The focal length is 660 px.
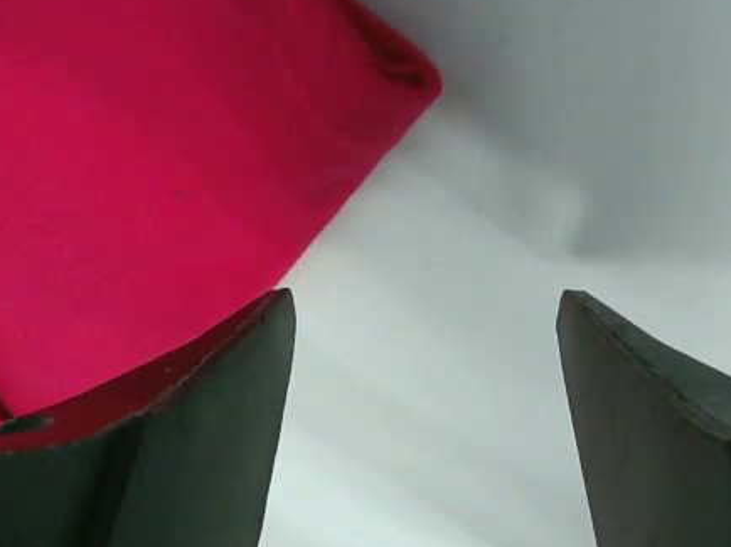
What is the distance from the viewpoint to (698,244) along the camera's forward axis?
0.167m

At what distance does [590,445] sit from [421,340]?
11.8 cm

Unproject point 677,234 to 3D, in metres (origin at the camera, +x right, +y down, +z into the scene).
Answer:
(0.081, -0.010, 0.168)

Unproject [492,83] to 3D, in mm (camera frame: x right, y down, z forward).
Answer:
(31, -47, 160)

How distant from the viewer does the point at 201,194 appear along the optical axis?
220mm

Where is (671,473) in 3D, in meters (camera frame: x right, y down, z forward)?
(0.038, 0.025, 0.081)

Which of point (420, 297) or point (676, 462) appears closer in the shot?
point (676, 462)

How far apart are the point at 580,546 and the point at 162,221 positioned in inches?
8.86

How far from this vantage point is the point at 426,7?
154 millimetres

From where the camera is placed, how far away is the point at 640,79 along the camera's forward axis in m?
0.145

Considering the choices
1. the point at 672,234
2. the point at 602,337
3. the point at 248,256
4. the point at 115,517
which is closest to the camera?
the point at 115,517

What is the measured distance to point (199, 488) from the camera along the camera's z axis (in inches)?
3.68

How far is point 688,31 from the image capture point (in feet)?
0.438

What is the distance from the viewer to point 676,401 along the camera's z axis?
0.265 feet

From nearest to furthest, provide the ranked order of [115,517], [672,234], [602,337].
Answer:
1. [115,517]
2. [602,337]
3. [672,234]

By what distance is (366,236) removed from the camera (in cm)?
21.6

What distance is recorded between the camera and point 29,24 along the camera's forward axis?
19.7cm

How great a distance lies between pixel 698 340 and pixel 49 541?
0.180 metres

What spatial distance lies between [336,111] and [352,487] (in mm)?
223

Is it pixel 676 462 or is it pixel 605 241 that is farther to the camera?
pixel 605 241

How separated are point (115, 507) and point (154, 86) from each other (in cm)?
15.1

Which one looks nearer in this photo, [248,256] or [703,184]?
[703,184]

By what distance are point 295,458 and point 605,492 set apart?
0.250 meters
